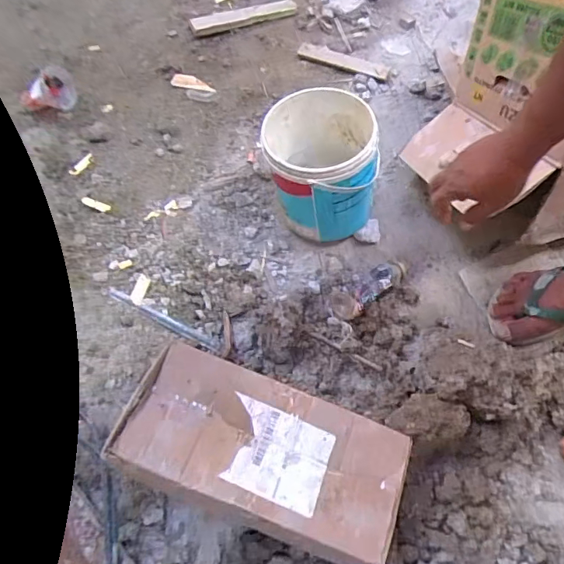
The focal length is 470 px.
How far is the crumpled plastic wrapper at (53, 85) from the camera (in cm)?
98.2
